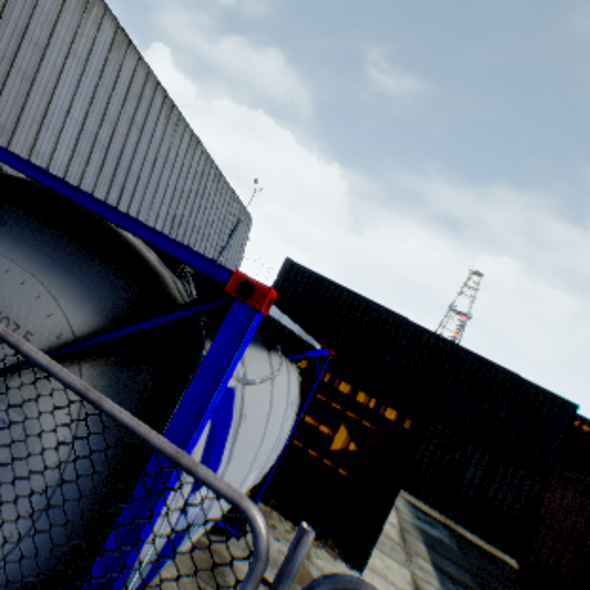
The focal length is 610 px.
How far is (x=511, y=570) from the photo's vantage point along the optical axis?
75.0 ft

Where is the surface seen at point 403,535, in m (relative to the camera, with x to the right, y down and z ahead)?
(2.42, 5.77, 17.50)

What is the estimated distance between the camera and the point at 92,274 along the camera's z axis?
3.51m

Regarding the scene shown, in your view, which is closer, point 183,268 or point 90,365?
point 90,365

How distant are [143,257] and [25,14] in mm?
19459

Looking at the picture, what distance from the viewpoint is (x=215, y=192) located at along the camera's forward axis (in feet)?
151

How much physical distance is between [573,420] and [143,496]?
93.3 feet

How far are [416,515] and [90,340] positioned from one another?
20.6 m

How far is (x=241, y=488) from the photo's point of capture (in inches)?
271

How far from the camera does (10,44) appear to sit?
715 inches

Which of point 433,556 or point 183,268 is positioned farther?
point 433,556

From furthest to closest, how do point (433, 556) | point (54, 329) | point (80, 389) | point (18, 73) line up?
point (18, 73), point (433, 556), point (54, 329), point (80, 389)

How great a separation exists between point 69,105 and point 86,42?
275cm

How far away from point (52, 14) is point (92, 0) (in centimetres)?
290

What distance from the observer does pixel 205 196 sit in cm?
4389

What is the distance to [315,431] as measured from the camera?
12.3 m

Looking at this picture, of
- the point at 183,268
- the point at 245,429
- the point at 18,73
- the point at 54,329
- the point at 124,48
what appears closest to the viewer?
the point at 54,329

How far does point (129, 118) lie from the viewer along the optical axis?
93.4 feet

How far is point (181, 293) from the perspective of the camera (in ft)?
12.3

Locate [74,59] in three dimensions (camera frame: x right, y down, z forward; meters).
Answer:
(-8.91, -9.44, 22.21)

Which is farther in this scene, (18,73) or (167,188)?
(167,188)

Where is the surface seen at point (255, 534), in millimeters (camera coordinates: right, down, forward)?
(-201, 946, 2743)

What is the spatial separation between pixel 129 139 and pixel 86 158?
4253 mm
